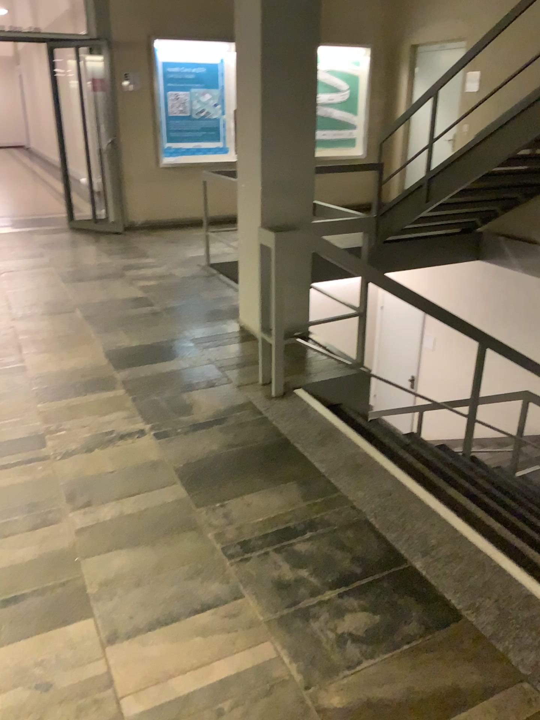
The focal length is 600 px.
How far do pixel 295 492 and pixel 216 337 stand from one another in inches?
72.6

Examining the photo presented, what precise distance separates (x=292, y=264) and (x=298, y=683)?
1.93 meters

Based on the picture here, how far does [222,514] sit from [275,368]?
106 centimetres

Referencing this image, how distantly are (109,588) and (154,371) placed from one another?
5.78ft

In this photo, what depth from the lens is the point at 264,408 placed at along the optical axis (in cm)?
317

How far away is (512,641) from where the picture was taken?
70.2 inches

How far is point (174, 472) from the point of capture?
8.55ft

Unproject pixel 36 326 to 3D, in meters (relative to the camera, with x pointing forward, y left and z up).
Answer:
(4.28, 1.66, 0.19)

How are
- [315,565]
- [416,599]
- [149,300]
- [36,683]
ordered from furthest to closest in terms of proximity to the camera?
[149,300]
[315,565]
[416,599]
[36,683]

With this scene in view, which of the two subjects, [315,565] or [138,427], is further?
[138,427]

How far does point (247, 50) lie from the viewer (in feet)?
11.5

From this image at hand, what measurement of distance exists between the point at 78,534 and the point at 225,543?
0.55m

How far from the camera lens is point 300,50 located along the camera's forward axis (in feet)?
11.1

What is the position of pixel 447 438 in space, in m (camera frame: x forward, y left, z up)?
(4.26, -1.27, -0.62)

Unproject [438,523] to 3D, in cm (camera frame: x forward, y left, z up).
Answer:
(228, -65, -65)

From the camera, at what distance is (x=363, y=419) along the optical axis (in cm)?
351

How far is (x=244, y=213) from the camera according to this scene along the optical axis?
375 cm

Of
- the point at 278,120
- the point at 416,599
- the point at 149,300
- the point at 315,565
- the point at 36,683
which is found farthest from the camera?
the point at 149,300

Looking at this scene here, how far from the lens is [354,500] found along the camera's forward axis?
2.42 metres

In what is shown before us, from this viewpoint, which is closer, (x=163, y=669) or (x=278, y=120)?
(x=163, y=669)

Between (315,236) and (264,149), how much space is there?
791mm

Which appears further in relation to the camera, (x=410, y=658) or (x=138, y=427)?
(x=138, y=427)

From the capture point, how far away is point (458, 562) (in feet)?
6.88
